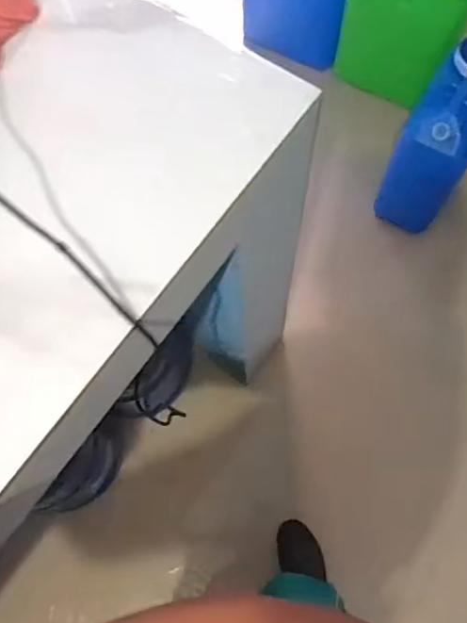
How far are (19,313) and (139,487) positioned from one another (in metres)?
1.112

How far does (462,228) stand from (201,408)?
921 millimetres

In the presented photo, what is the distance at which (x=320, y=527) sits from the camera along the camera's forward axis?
1.494m

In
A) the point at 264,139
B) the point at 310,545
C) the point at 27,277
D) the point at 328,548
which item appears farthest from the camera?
the point at 328,548

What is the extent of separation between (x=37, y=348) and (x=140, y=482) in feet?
3.582

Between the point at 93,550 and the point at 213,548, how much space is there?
45.2 centimetres

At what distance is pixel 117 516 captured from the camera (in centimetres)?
125.6

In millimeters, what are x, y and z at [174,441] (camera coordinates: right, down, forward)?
(-174, 387, 1566)

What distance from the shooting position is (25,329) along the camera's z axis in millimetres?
540

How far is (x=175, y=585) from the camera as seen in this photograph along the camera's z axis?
3.842 feet

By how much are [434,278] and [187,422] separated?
2.789 ft

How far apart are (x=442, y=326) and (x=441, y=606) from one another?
0.745m

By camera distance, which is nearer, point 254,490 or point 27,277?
point 27,277

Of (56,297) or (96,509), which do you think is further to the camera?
(96,509)

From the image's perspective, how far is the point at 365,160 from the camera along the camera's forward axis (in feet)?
5.092

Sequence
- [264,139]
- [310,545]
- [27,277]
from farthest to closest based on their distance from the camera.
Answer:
[310,545] → [264,139] → [27,277]

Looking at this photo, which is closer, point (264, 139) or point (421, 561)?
point (264, 139)

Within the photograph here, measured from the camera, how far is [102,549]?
122.0 cm

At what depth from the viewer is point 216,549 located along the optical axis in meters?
1.551

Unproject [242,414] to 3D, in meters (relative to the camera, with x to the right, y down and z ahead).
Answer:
(0.028, 0.311, 1.584)

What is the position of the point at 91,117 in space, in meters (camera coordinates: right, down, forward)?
(-0.167, -0.228, 0.644)

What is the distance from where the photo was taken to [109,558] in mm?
1215

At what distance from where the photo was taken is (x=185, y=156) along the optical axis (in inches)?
26.52
